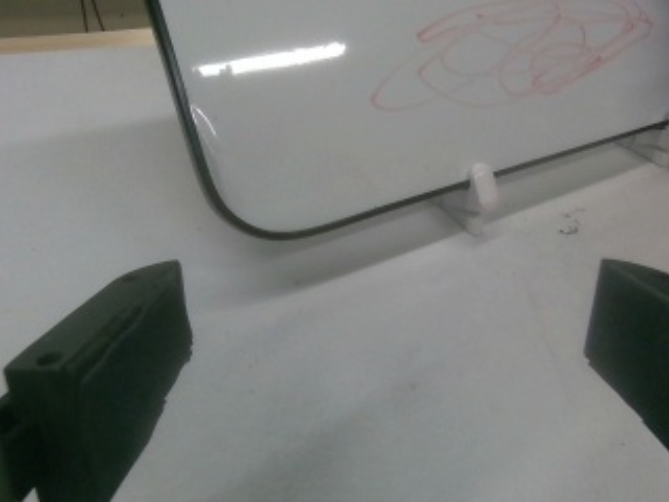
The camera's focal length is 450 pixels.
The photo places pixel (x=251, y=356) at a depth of 16.7 centimetres.
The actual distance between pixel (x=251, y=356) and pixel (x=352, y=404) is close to 4.1 centimetres.
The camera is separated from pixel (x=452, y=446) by 14.9 centimetres.
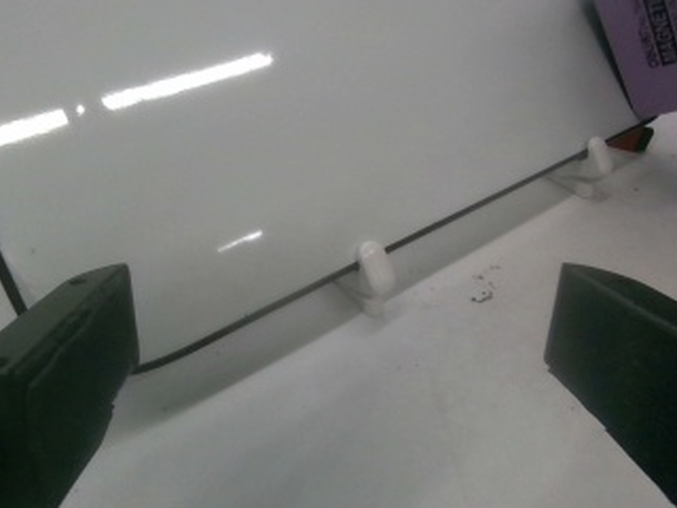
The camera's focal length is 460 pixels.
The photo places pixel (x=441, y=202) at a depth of 21.7 centimetres.
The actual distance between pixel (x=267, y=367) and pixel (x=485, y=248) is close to 13.3 centimetres.
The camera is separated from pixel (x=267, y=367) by 18.4 centimetres.
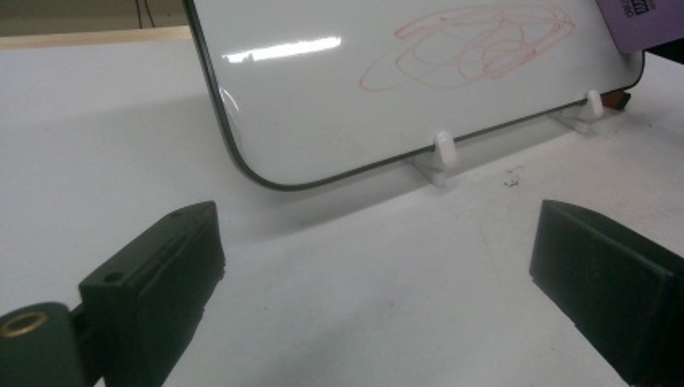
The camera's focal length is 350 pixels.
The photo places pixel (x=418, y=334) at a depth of 15.4 centimetres.
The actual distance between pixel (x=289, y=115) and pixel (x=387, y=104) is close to 6.0 centimetres.
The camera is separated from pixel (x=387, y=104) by 19.9 centimetres.
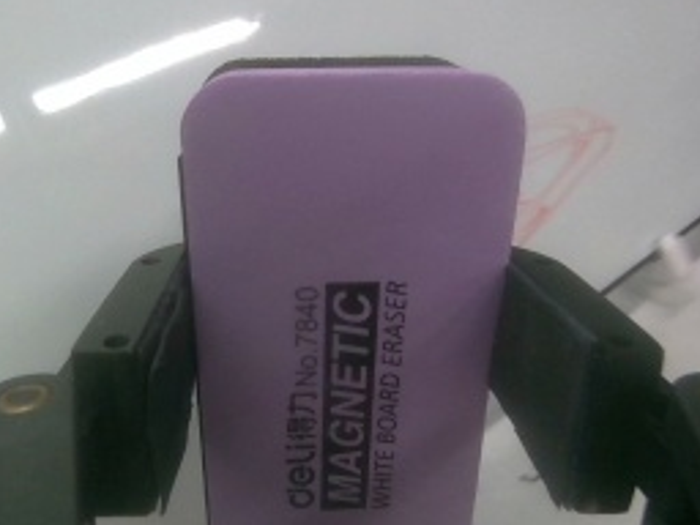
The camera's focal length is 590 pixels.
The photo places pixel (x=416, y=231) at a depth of 8.5 centimetres.
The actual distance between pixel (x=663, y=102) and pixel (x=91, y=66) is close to 25.8 centimetres.
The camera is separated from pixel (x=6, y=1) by 15.5 centimetres.
